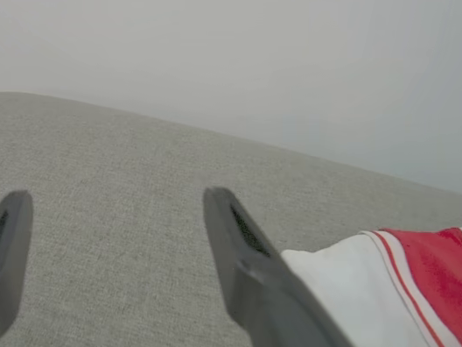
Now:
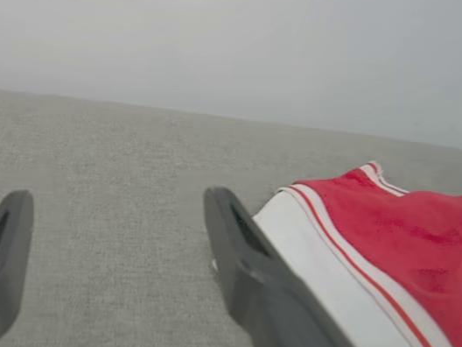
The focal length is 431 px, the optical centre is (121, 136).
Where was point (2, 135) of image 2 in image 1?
[158, 147]
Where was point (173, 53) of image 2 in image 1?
[312, 97]
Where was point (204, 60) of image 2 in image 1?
[343, 107]
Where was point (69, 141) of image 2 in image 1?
[217, 160]
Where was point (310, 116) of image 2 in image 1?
[454, 177]
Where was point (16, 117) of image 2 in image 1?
[169, 134]
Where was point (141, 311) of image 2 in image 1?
hidden
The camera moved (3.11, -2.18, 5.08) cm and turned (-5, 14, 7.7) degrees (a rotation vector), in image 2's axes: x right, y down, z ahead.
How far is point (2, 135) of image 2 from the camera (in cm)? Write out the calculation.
Match in image 1: (158, 147)
Lens distortion: small
With the camera's turn undone = (158, 147) rotated by (5, -14, -7.7) degrees = (51, 111)
Parallax in x = 51 - 2 = 49 px
Pixels from centre = 51 - 121 = -70 px
Depth = (focal length * move right - pixels from centre * move ahead) / parallax = (431 * 3.11 - (-70) * 5.08) / 49 = (1340.41 - (-355.6)) / 49 = 1696.01 / 49 = 34.6 cm
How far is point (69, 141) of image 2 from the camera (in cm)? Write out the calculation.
Match in image 1: (217, 160)
Lens distortion: small
With the camera's turn undone = (217, 160) rotated by (5, -14, -7.7) degrees = (110, 116)
Parallax in x = 110 - 69 = 41 px
Pixels from centre = 110 - 121 = -11 px
Depth = (focal length * move right - pixels from centre * move ahead) / parallax = (431 * 3.11 - (-11) * 5.08) / 41 = (1340.41 - (-55.88)) / 41 = 1396.29 / 41 = 34.1 cm
